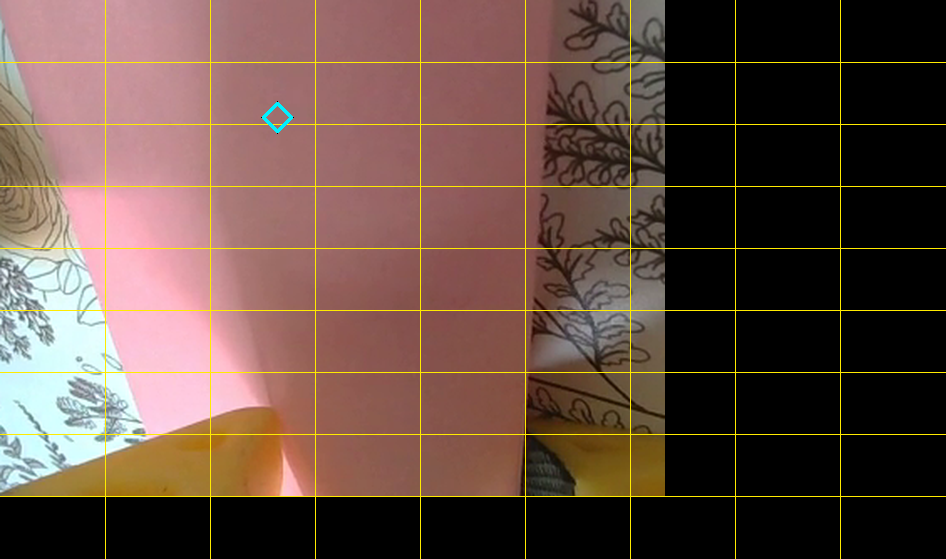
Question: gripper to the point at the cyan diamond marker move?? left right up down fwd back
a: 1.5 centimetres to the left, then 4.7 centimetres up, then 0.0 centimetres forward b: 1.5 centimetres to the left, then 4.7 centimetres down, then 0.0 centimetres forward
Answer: a: 1.5 centimetres to the left, then 4.7 centimetres up, then 0.0 centimetres forward

